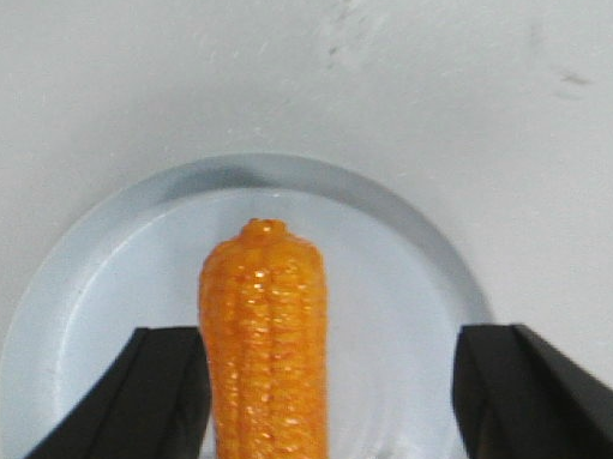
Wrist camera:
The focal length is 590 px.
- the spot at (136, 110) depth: 224 millimetres
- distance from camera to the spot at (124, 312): 227 millimetres
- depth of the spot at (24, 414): 224 millimetres
